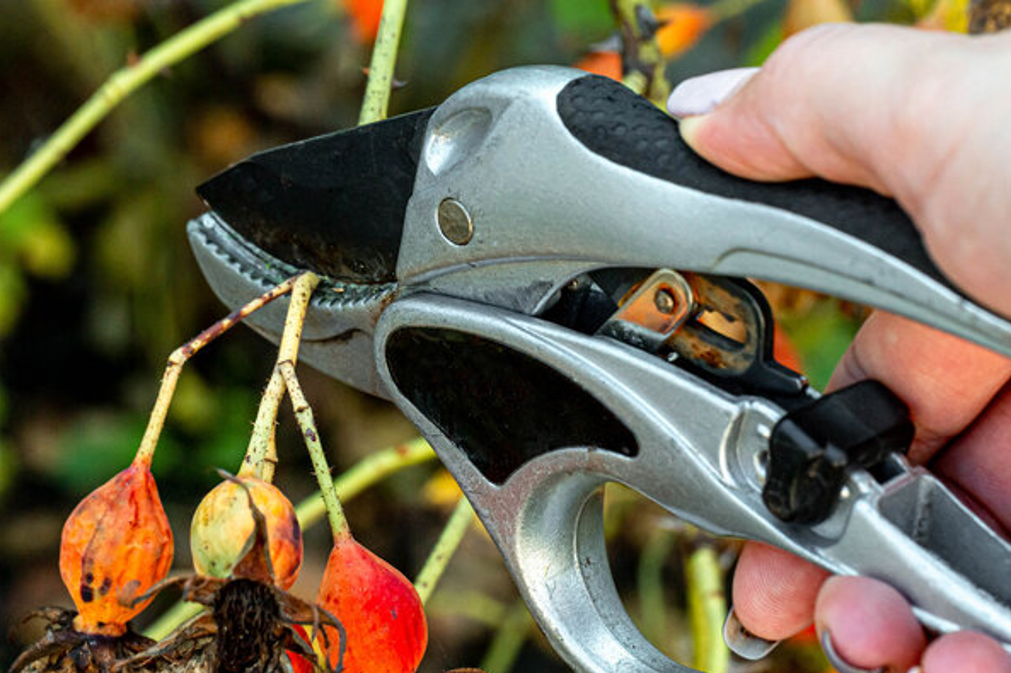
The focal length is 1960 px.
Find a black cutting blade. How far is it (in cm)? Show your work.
Position in the image: (328, 198)
Edge pixels: (219, 217), (413, 181)
Span in pixels = sqrt((413 - 219)^2 + (217 - 181)^2) = 197 px
True span ≈ 3.1 cm
Depth = focal length * true span / span in pixels = 1960 * 3.1 / 197 = 30.8 cm
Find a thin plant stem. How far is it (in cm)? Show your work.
Position in the image: (275, 382)
Edge pixels: (253, 474), (307, 271)
Span in pixels = sqrt((307 - 253)^2 + (474 - 271)^2) = 210 px
True span ≈ 3.0 cm
Depth = focal length * true span / span in pixels = 1960 * 3.0 / 210 = 28.0 cm
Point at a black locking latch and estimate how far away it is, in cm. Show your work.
Position in the image: (831, 448)
Edge pixels: (766, 505), (894, 394)
Span in pixels = sqrt((894 - 766)^2 + (505 - 394)^2) = 169 px
True span ≈ 2.3 cm
Depth = focal length * true span / span in pixels = 1960 * 2.3 / 169 = 26.7 cm
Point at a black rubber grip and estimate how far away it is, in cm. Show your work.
Position in the image: (677, 164)
Edge pixels: (558, 103), (953, 287)
Span in pixels = sqrt((953 - 558)^2 + (287 - 103)^2) = 436 px
True span ≈ 6.1 cm
Depth = focal length * true span / span in pixels = 1960 * 6.1 / 436 = 27.4 cm
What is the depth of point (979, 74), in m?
0.259
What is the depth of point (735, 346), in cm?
28.5
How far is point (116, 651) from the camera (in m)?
0.287
